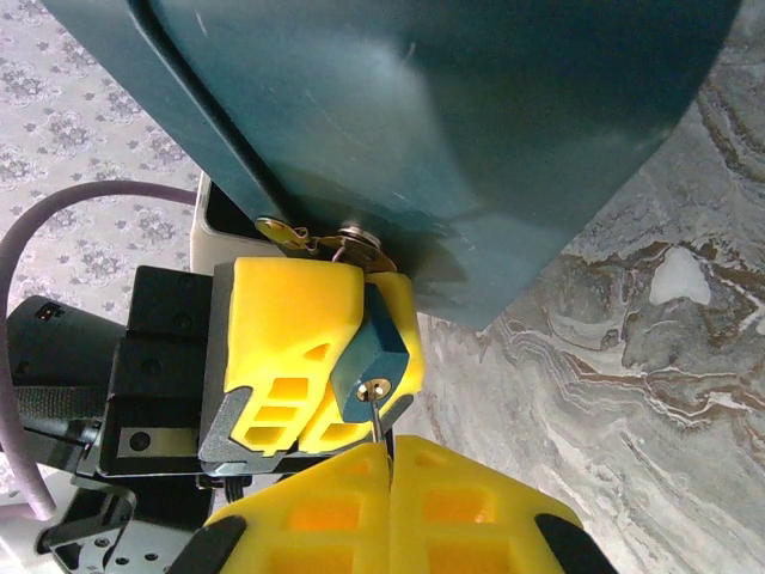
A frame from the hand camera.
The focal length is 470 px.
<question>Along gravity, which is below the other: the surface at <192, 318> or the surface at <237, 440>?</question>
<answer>The surface at <237, 440> is lower.</answer>
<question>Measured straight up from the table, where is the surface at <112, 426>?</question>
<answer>It's 16.2 cm up.</answer>
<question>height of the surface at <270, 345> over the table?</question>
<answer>It's 11.7 cm up.</answer>
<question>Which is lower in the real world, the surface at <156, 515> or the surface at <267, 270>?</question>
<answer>The surface at <267, 270> is lower.</answer>
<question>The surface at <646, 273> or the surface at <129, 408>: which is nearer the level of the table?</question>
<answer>The surface at <646, 273> is lower.</answer>
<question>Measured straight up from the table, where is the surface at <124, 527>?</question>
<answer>Its height is 17.4 cm.</answer>
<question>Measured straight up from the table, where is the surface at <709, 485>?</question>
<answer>Its height is 0.0 cm.</answer>
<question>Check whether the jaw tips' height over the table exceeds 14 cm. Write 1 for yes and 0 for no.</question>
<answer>0</answer>
